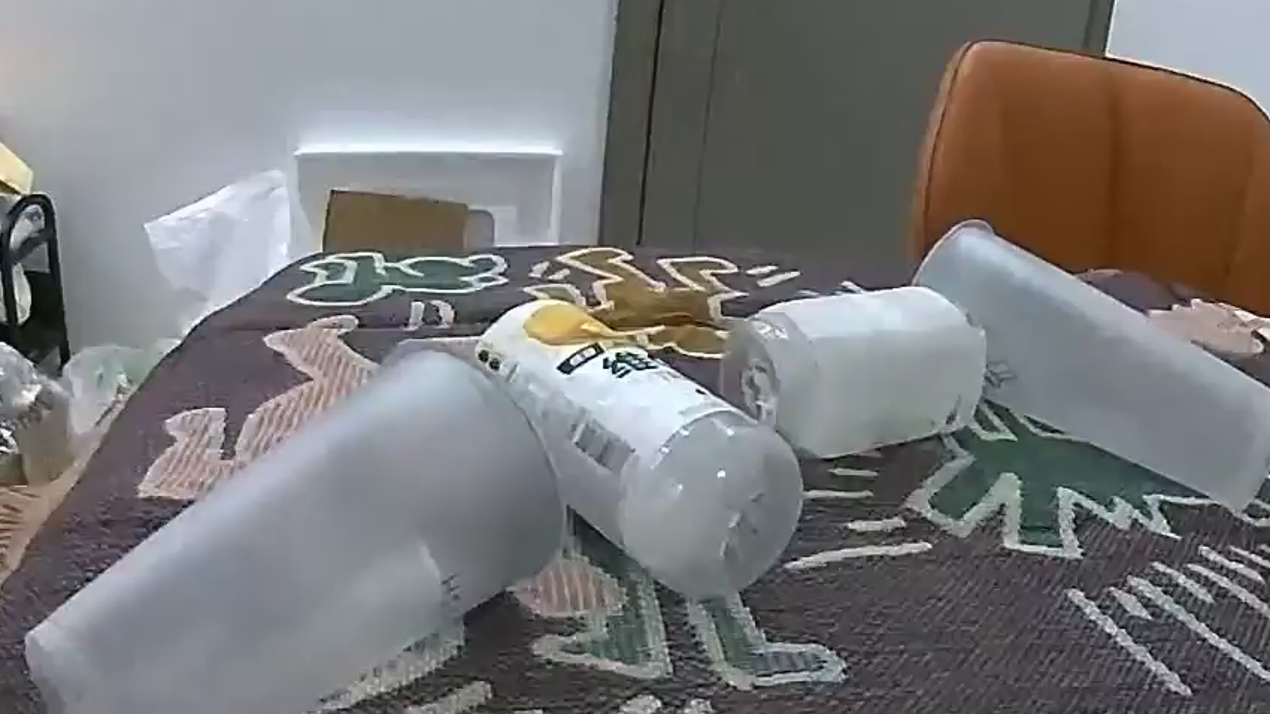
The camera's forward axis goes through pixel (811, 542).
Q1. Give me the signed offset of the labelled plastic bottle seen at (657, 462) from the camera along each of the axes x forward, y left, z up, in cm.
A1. (34.3, 4.2, 1.8)

